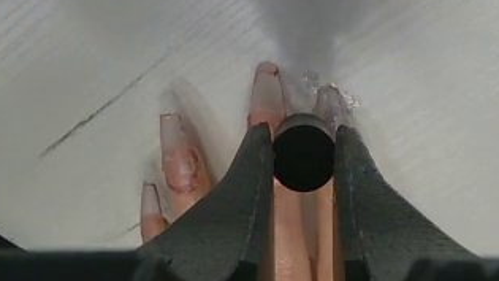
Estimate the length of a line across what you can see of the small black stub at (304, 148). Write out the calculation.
Real size: about 1.5 cm
Edge pixels: (304, 124), (304, 191)
Apparent size = 191 - 124 = 67 px
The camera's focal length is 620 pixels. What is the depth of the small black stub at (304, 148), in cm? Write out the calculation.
Distance = focal length * real size / apparent size = 620 * 1.5 / 67 = 13.9 cm
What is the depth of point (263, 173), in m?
0.110
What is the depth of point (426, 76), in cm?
16.6
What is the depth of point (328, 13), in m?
0.156
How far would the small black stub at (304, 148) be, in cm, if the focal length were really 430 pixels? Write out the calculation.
Distance = focal length * real size / apparent size = 430 * 1.5 / 67 = 9.6 cm
